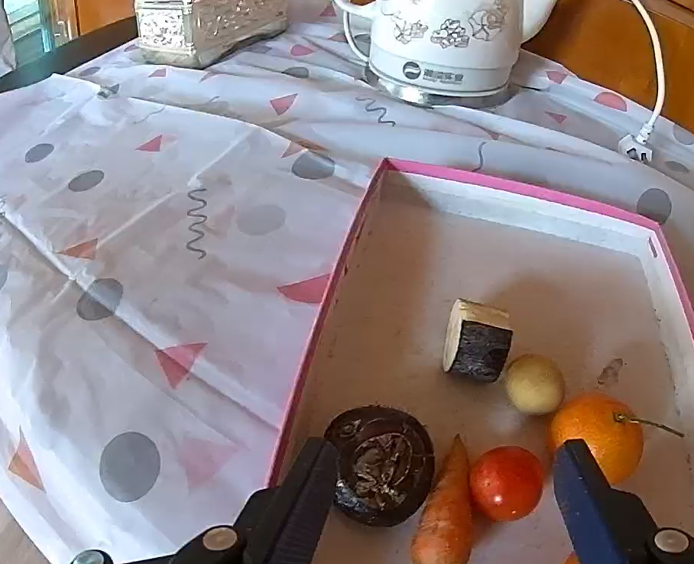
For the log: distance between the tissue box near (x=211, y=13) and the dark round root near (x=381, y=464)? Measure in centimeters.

About 49.8 cm, straight-line.

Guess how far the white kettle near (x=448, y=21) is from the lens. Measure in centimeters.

The depth is 35.8 cm.

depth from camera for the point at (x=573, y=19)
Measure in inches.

Maybe 16.6 in.

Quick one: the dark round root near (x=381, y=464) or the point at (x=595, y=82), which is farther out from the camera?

The point at (x=595, y=82) is the more distant one.

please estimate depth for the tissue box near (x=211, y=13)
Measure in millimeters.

It's about 449 mm away.

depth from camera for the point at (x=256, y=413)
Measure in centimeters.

I'd estimate 19.4 cm.

